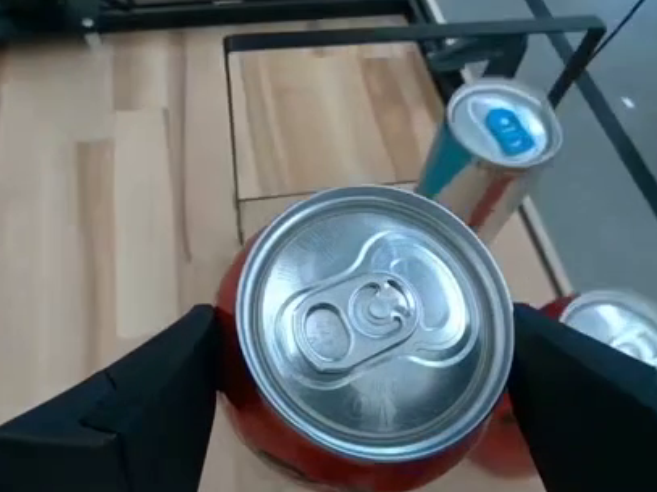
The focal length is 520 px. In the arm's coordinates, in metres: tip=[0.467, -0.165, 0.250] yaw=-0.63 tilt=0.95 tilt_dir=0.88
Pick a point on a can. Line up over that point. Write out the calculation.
Can: pixel (364, 304)
Spot straight below the gripper: (368, 323)
Offset right in the image ≈ -0.003 m
Offset up in the image ≈ -0.001 m
Image right, in the arm's axes = (cos(yaw), sin(yaw)) = (cos(-0.63), sin(-0.63)) = (0.808, -0.589)
Image up, in the arm's axes = (-sin(yaw), cos(yaw)) = (0.589, 0.808)
Move = offset right × image right + offset up × image up = -0.003 × (0.808, -0.589) + (-0.001) × (0.589, 0.808) = (-0.003, 0.001) m
Goal = tip + move = (0.467, -0.165) + (-0.003, 0.001) = (0.464, -0.164) m
Distance to move = √((-0.003)² + 0.001²) = 0.003 m
Lined up to begin with (within 0.02 m)? 0.003 < 0.02, so yes
